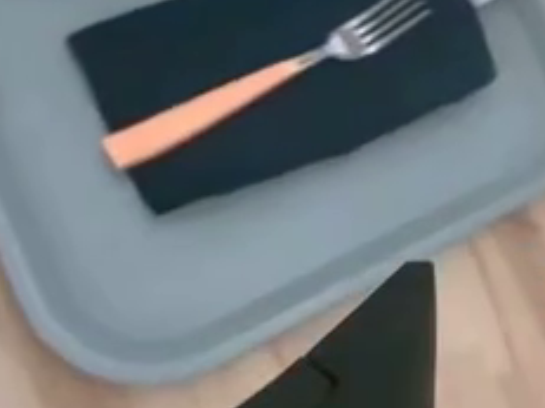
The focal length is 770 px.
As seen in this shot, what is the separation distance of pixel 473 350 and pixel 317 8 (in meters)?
0.225

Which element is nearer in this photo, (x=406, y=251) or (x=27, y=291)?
(x=27, y=291)

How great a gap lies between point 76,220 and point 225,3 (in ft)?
0.478

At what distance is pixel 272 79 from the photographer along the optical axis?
1.446 ft

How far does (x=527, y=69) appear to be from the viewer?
0.482 metres

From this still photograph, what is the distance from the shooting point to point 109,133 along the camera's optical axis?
428mm

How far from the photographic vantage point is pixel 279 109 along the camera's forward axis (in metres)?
0.439

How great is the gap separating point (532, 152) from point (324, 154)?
14.0cm

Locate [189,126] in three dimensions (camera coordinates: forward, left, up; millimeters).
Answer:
(425, 42, 42)

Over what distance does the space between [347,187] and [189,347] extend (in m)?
0.124

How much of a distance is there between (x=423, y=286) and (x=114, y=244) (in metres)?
0.343

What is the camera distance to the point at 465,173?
0.463 metres

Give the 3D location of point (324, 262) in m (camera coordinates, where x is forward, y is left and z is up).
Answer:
(0.439, -0.031, -0.033)

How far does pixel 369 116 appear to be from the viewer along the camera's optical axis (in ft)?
1.464

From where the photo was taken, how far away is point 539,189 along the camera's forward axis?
450 millimetres

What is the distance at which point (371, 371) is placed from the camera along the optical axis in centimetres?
7.2

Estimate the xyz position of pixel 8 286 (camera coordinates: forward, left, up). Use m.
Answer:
(0.414, 0.127, -0.040)

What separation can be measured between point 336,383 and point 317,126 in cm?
37.6

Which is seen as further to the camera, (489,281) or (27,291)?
(489,281)

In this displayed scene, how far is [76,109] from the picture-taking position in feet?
1.415
